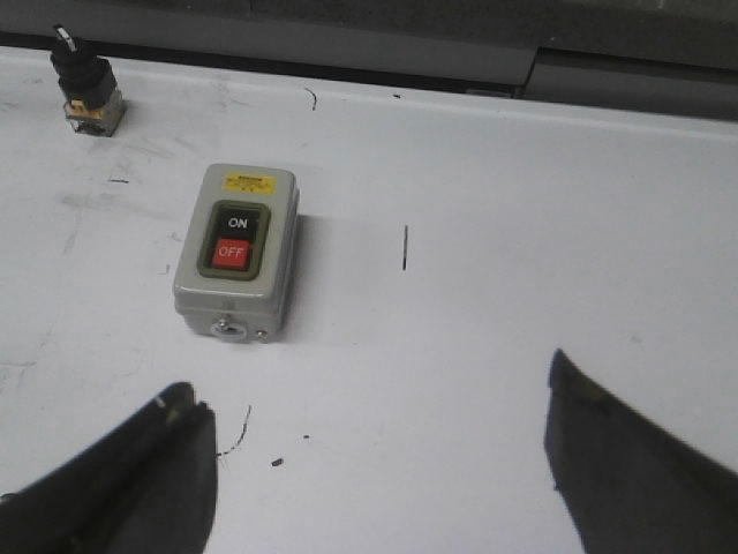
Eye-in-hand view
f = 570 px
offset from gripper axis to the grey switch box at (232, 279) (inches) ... left 3.0 and down 1.8
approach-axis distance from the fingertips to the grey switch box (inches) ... 7.4
